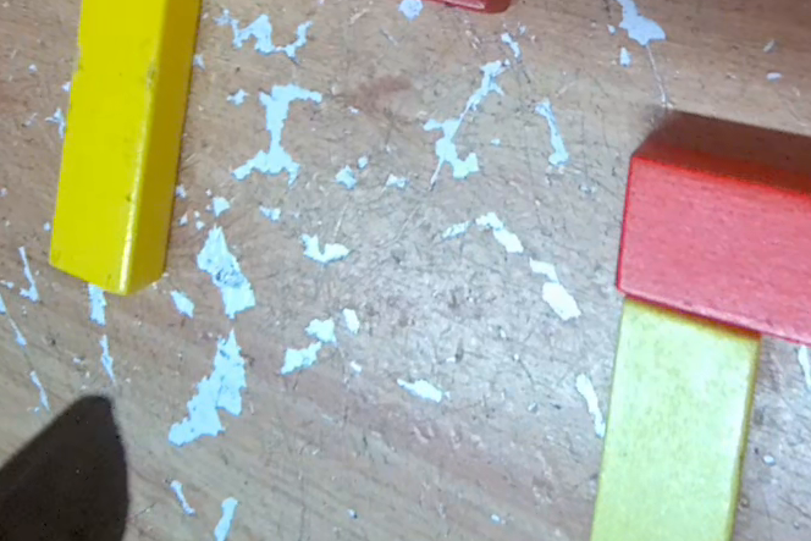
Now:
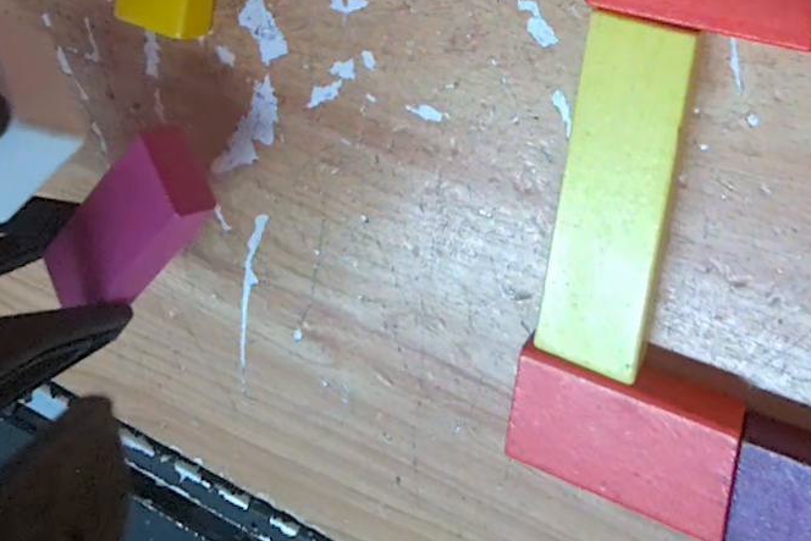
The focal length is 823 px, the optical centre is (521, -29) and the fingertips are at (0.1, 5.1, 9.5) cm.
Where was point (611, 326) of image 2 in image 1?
out of view
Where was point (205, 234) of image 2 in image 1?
[164, 514]
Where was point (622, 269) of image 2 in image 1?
out of view
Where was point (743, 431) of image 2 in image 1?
out of view
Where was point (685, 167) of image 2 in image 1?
[747, 486]
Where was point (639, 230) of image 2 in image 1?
out of view
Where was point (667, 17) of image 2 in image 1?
[719, 313]
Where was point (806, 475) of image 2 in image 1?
out of view
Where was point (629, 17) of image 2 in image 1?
[671, 310]
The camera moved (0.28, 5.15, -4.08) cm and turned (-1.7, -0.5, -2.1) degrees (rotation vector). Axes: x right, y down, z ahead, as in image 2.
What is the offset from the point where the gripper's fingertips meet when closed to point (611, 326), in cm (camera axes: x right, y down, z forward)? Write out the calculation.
Same point in image 1: out of view, so can't triangulate
Estimated depth ≈ 22.0 cm
Right of the camera ≈ 2.4 cm
Down from the camera ≈ 8.9 cm
Offset = (right, down, depth) − fingertips = (2.4, 8.9, 22.0) − (0.1, 5.1, 9.5) = (2.3, 3.8, 12.5) cm
If I closed now, would that point be between the fingertips? no
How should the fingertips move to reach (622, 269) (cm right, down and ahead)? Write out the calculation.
Same point in image 1: out of view, so can't triangulate
Estimated depth ≈ 21.8 cm
Right of the camera ≈ 2.7 cm
Down from the camera ≈ 7.4 cm
Offset = (right, down, depth) − fingertips = (2.7, 7.4, 21.8) − (0.1, 5.1, 9.5) = (2.6, 2.3, 12.3) cm
If I closed now, would that point be between the fingertips? no
